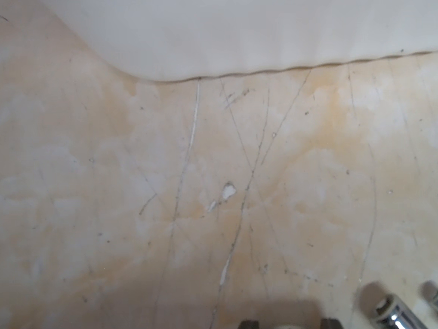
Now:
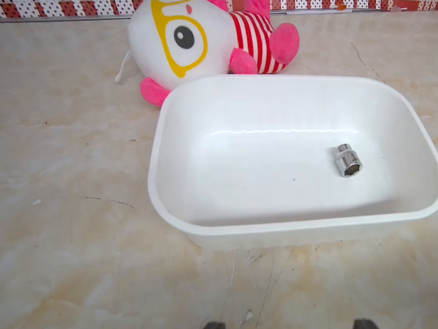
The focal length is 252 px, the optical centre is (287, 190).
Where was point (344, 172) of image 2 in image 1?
out of view
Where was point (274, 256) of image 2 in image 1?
[272, 93]
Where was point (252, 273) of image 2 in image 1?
[230, 122]
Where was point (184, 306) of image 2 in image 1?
[111, 180]
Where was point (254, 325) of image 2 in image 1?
[238, 207]
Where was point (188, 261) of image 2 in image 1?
[114, 105]
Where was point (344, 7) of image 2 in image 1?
out of view
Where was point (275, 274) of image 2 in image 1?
[275, 122]
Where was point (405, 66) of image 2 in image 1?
out of view
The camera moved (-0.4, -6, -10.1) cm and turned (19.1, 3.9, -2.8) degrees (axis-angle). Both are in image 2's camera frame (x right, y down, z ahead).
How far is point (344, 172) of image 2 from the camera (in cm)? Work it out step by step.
Match in image 1: out of view, so can't triangulate
Depth by eye ≈ 28.0 cm
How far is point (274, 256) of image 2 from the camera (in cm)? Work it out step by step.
Match in image 1: (272, 93)
Lens distortion: small, but non-square pixels can throw off triangulation
Depth by eye ≈ 23.4 cm
